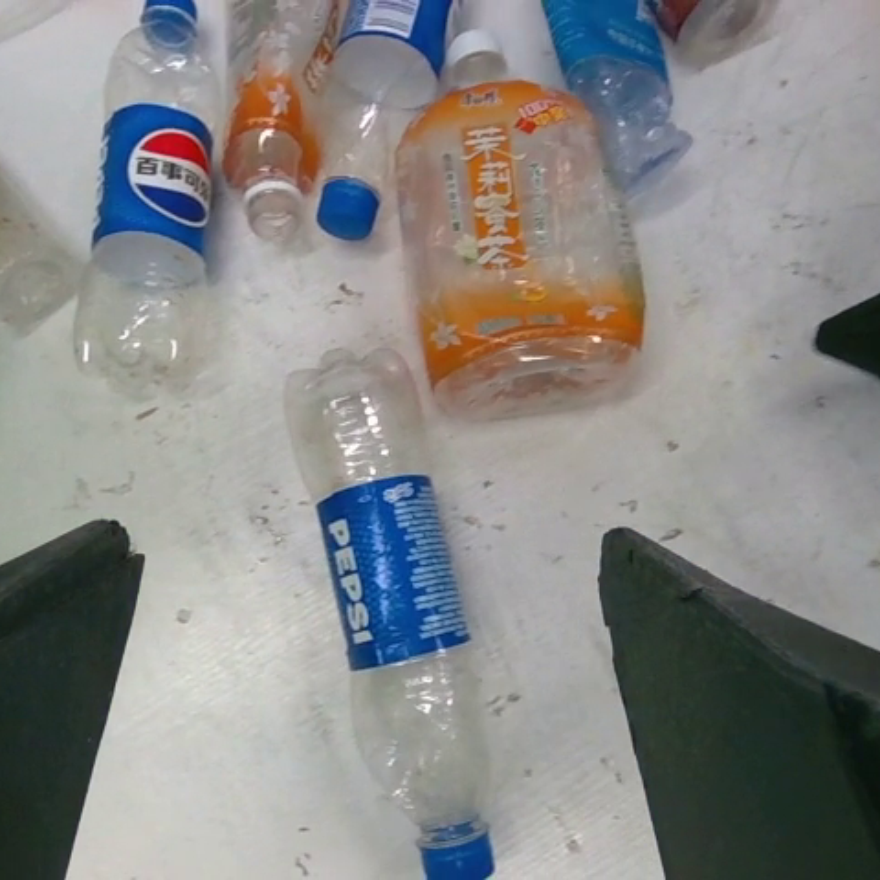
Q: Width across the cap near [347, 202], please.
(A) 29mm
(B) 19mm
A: A
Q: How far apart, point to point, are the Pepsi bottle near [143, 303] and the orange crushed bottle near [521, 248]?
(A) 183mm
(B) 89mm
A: A
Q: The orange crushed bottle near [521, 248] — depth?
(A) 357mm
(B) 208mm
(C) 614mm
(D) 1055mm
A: A
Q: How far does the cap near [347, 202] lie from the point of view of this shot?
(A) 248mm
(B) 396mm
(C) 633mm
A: B
